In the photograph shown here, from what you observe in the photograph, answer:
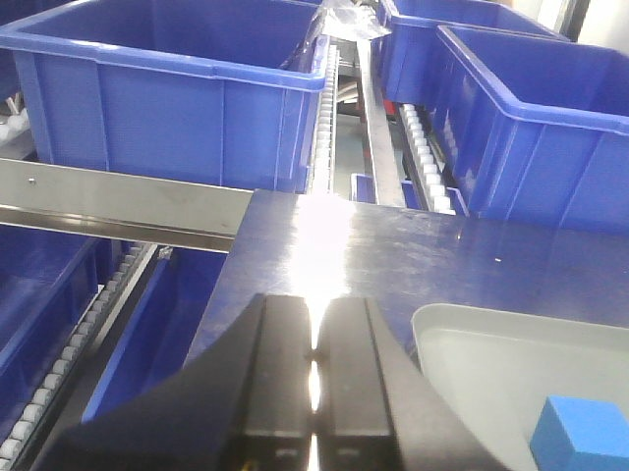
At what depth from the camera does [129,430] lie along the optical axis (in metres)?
0.064

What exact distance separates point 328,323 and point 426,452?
0.135 ft

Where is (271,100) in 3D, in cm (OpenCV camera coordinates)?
(-3.6, -12.1, 51.5)

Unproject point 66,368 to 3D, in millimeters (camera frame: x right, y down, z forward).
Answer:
(-502, 325, 1023)

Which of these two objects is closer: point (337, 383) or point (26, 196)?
point (337, 383)

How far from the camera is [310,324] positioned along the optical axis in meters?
0.107

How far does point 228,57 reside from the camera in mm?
909

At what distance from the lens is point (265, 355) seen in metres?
0.092

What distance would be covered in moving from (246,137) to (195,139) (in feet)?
0.194

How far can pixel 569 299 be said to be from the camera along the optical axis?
437 mm

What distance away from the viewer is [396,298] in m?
0.409

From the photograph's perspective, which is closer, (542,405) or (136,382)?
(542,405)

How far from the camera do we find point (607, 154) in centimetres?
52.0

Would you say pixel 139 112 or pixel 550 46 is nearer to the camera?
pixel 139 112

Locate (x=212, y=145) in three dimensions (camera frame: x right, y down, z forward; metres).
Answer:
(-0.106, -0.079, 0.555)

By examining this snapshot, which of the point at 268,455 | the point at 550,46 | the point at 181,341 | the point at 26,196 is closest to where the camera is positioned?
the point at 268,455

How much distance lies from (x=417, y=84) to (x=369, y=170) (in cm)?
26.8

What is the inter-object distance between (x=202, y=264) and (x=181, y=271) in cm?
5.6

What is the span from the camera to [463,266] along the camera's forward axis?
47.1 centimetres

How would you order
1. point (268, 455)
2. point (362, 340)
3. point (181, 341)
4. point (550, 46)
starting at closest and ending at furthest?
point (268, 455)
point (362, 340)
point (550, 46)
point (181, 341)

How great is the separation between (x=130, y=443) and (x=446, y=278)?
0.416 m

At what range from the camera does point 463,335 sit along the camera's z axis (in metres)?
0.372

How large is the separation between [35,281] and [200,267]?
1.382ft
